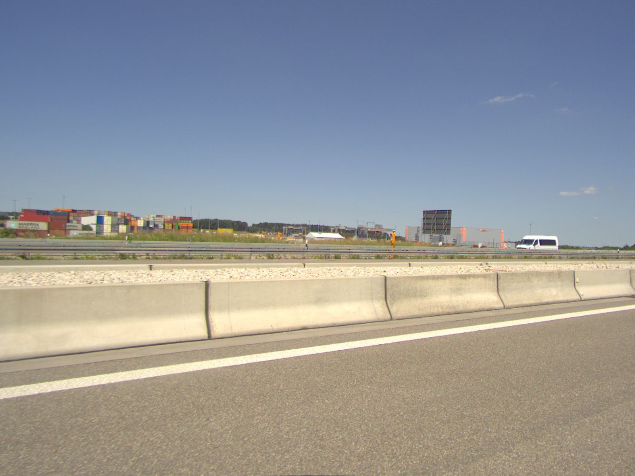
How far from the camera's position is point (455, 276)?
880cm

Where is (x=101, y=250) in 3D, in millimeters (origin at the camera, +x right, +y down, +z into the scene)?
(-13283, 759, 23936)

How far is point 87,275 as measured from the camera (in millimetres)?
5917

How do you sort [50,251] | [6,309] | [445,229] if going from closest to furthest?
[6,309] < [50,251] < [445,229]

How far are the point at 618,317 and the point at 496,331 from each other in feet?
11.7

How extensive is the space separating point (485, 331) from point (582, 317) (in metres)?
2.85

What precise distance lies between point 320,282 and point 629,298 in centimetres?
963

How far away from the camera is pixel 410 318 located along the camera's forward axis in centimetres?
743

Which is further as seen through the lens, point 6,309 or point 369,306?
point 369,306

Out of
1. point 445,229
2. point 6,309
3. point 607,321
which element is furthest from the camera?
point 445,229

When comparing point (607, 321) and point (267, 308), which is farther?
point (607, 321)

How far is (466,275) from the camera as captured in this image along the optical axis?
8947 millimetres

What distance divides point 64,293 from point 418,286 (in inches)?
246

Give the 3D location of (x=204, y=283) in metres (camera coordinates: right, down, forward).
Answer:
(-1.71, 0.66, 5.87)

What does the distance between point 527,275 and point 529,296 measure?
0.57 metres

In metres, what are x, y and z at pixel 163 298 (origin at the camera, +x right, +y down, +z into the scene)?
(-2.19, 0.83, 5.52)

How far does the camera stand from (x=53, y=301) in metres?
4.88

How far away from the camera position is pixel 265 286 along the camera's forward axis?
20.8 feet

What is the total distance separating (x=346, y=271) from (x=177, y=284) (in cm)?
378

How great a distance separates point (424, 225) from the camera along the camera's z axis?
57.0 m

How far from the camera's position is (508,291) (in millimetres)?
9697

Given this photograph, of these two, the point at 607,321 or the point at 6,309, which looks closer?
the point at 6,309

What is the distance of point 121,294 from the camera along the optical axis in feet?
17.3
